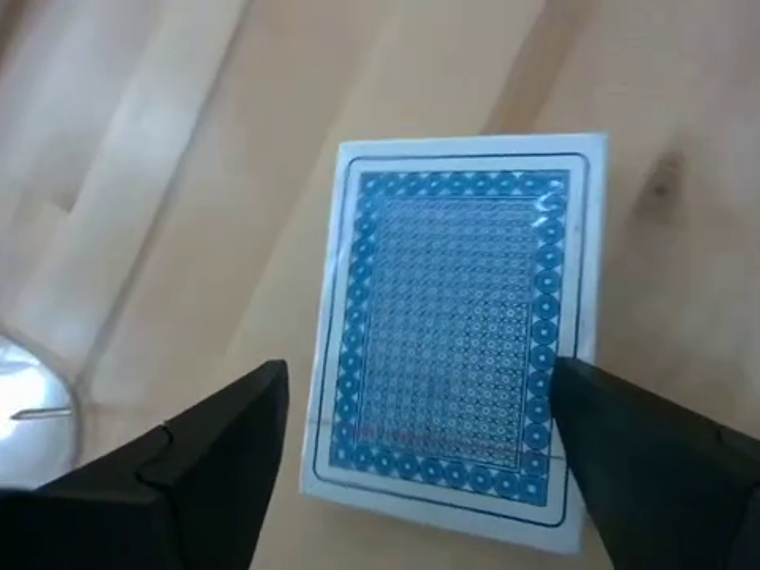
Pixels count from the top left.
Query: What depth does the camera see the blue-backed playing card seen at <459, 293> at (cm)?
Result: The blue-backed playing card seen at <459, 293> sits 11.4 cm from the camera.
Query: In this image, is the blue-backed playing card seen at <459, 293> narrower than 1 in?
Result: no
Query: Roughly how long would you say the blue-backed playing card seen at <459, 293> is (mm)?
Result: Along its longest axis, the blue-backed playing card seen at <459, 293> measures 86 mm.
